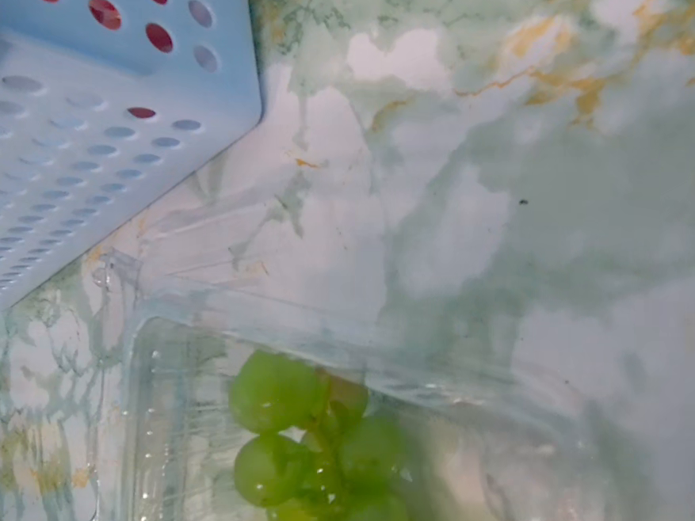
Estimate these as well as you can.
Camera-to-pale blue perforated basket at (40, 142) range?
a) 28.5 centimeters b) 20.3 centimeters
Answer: b)
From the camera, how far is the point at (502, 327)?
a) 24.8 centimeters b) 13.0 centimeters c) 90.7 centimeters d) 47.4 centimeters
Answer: b)
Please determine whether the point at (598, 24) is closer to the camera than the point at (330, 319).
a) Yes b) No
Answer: a)
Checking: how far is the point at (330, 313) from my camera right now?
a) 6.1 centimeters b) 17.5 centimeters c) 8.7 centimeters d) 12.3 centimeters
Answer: b)
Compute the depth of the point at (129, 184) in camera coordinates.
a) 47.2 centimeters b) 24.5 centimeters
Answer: b)
